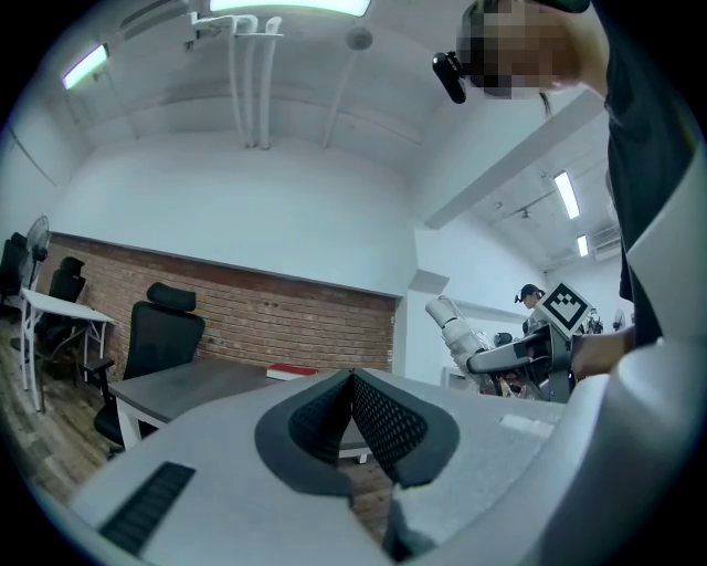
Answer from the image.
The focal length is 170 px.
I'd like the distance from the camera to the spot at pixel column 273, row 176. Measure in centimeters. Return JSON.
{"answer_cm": 143.3}
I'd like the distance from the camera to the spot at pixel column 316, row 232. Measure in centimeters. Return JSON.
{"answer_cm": 141.5}
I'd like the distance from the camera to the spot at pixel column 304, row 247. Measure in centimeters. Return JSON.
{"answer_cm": 134.3}
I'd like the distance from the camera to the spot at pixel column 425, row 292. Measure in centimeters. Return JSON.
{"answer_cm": 155.6}
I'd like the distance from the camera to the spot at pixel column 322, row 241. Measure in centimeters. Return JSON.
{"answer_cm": 140.7}
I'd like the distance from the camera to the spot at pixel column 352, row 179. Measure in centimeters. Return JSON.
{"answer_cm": 174.9}
